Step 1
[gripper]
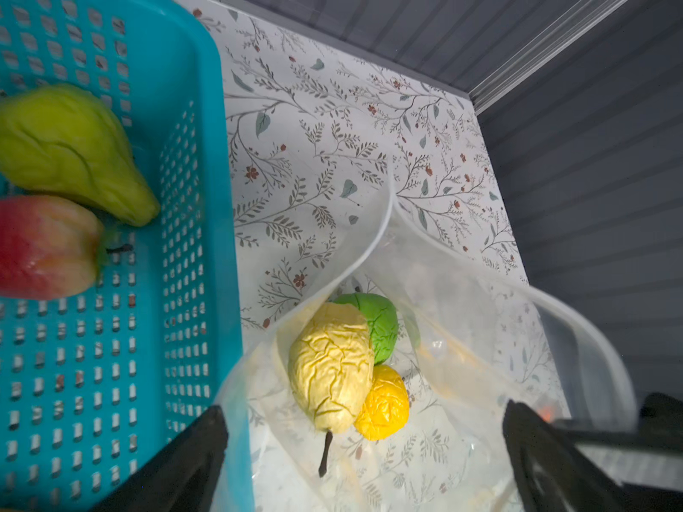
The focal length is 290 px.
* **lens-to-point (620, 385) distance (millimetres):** 87
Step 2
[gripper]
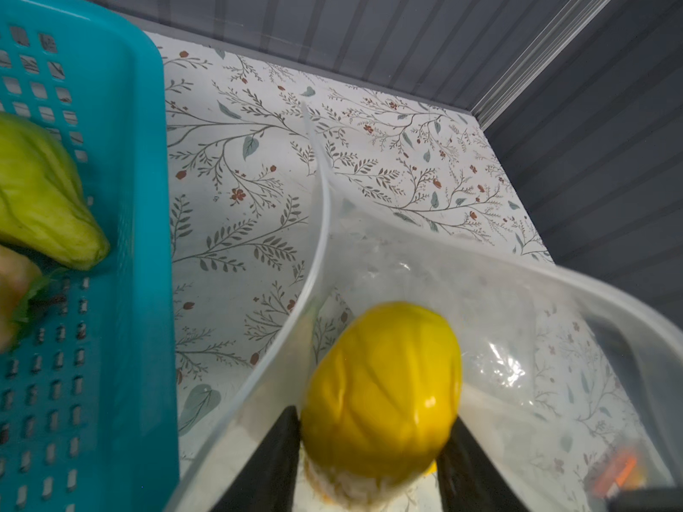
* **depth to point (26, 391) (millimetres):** 175
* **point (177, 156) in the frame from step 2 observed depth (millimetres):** 273
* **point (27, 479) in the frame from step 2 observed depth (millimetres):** 162
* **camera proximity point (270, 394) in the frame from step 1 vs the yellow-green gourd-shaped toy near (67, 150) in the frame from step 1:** yellow-green gourd-shaped toy near (67, 150) in the frame from step 1
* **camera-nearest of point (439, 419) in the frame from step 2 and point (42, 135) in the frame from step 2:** point (439, 419) in the frame from step 2
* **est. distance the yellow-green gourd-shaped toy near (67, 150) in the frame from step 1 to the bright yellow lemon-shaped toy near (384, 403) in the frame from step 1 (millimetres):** 266
